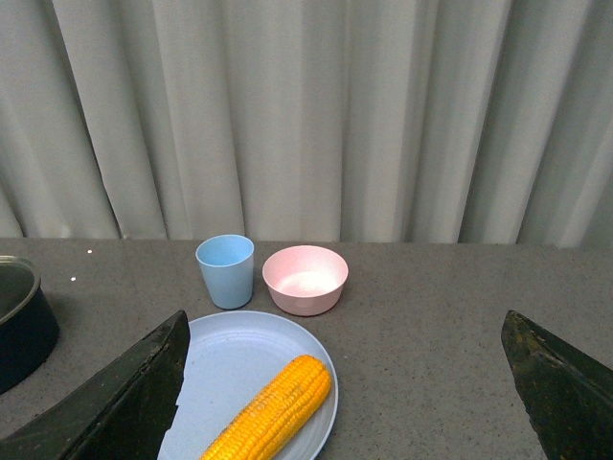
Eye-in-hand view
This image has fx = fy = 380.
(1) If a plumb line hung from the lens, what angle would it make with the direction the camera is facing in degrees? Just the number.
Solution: 60
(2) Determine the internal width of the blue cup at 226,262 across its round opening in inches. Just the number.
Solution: 2.8
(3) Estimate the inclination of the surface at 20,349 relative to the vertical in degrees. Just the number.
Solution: 3
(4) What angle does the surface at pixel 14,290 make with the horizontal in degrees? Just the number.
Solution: 54
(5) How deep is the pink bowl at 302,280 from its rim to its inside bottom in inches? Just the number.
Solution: 1.7
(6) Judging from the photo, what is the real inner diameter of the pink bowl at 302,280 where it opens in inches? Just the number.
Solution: 4.4
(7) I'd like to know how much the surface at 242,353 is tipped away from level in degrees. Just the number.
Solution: 1
